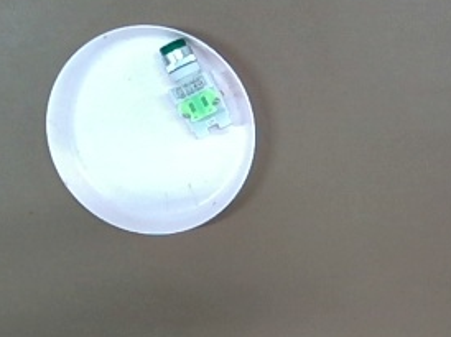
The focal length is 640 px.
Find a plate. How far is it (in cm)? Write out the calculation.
Location: (134, 161)
Endpoints: (150, 25), (150, 234)
Span in the image = 234 − 25 = 209 px
Actual span ≈ 18.5 cm
Distance from the camera = focal length × actual span ÷ span in the image = 640 × 18.5 ÷ 209 = 56.7 cm
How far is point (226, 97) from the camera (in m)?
0.562
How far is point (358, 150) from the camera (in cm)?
57.5
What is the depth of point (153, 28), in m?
0.538
